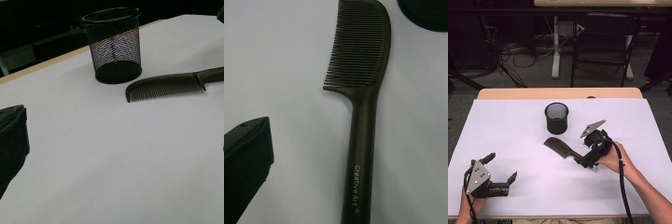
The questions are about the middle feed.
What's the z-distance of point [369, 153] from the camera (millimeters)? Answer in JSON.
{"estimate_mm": 139}
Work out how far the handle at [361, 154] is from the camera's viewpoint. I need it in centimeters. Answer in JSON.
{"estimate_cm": 13.8}
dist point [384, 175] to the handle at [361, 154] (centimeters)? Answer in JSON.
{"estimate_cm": 2.9}
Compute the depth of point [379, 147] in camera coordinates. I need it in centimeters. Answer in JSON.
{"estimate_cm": 15.6}
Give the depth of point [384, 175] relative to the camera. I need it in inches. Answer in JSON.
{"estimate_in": 5.9}
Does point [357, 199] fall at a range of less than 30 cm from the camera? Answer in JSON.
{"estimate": true}
